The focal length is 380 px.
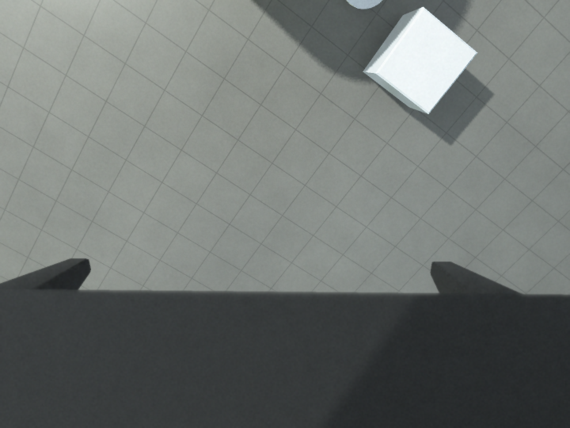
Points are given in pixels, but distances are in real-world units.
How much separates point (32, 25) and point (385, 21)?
0.173 metres

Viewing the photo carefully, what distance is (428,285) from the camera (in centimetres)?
24.1

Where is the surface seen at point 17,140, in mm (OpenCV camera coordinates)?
(-146, -40, 208)

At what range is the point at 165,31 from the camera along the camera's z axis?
18.8 cm

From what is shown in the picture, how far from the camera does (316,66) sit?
194mm

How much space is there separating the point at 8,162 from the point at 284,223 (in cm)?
15.9

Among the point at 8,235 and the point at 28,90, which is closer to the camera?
the point at 28,90

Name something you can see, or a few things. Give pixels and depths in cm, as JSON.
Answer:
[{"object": "cube", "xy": [419, 60], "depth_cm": 16.4}]

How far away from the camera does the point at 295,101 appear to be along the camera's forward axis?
0.200 meters

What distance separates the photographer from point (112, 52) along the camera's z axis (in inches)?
7.55

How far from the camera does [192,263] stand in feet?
0.774

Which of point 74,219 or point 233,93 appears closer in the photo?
point 233,93

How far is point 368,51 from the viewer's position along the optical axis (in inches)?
7.53

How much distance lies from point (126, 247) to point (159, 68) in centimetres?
10.7

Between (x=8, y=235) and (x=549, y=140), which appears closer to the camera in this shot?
(x=549, y=140)

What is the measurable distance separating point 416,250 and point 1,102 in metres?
0.245

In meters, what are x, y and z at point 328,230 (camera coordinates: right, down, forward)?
(0.026, 0.010, 0.227)

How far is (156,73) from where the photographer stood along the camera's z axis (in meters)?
0.195
